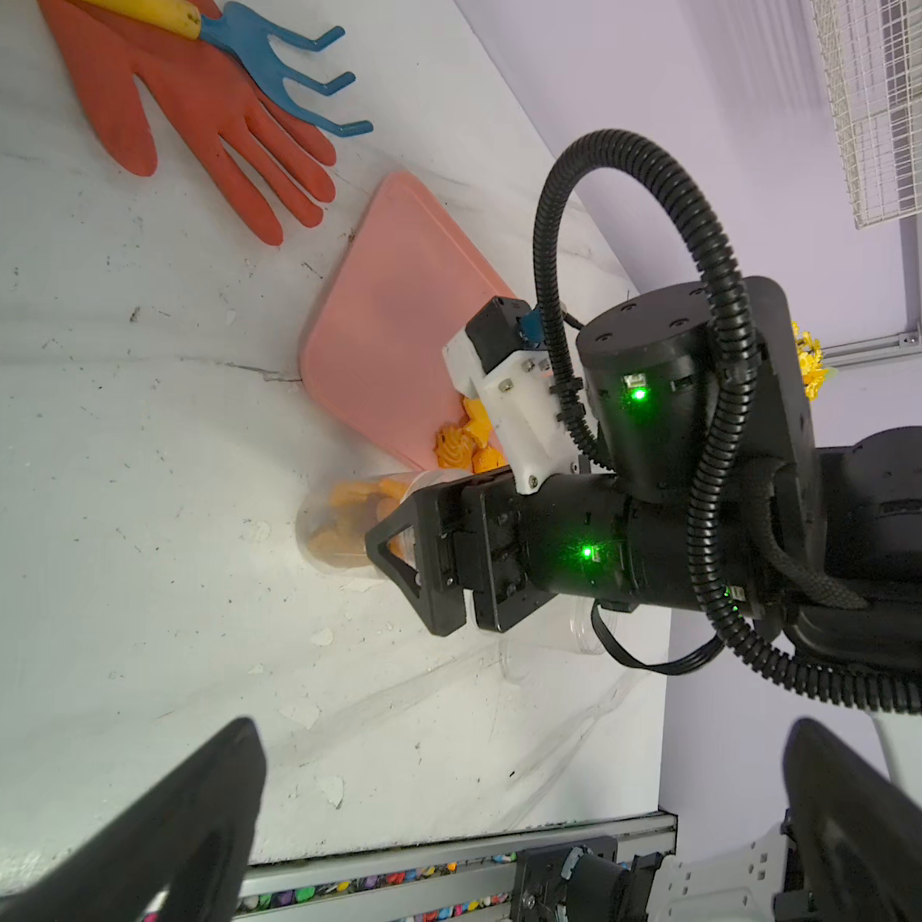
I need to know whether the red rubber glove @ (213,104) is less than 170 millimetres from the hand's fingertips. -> no
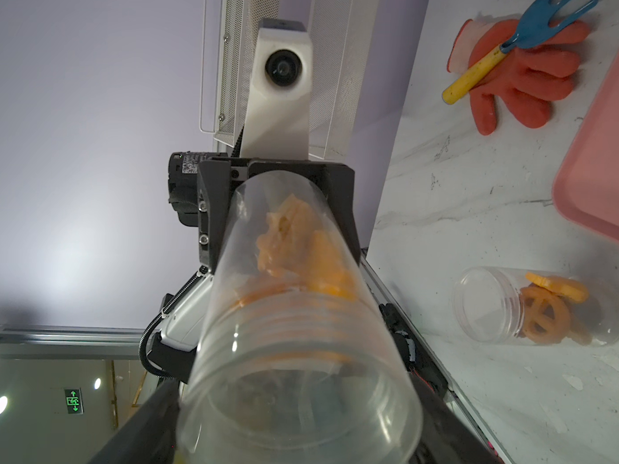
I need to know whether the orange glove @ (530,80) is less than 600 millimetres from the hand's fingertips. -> yes
